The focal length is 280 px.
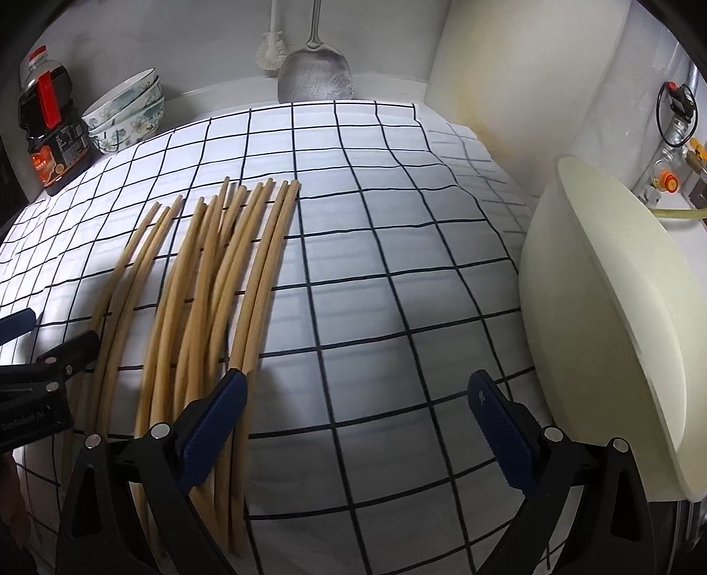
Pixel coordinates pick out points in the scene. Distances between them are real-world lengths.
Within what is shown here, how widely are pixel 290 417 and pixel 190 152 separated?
268 millimetres

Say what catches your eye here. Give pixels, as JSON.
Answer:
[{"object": "cream bowl", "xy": [626, 334]}]

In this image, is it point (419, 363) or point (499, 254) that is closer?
point (419, 363)

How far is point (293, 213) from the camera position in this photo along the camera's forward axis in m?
0.187

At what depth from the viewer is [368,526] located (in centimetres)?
8.5

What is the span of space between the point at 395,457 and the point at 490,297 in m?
0.111

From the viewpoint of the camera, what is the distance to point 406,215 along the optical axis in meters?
0.194

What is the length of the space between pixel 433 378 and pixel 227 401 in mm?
96

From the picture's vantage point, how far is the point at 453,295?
15.8 centimetres

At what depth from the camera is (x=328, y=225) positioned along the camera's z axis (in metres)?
0.183

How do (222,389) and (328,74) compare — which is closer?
(222,389)

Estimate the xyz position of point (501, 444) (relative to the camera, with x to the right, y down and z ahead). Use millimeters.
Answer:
(48, 50, 70)

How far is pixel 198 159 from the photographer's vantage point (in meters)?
0.223

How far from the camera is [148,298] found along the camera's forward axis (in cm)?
13.8

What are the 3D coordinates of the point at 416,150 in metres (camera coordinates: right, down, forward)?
(0.066, -0.146, 0.262)

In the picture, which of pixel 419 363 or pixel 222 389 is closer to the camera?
pixel 222 389

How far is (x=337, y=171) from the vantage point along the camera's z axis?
0.720 feet

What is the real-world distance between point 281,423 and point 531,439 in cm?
10.1
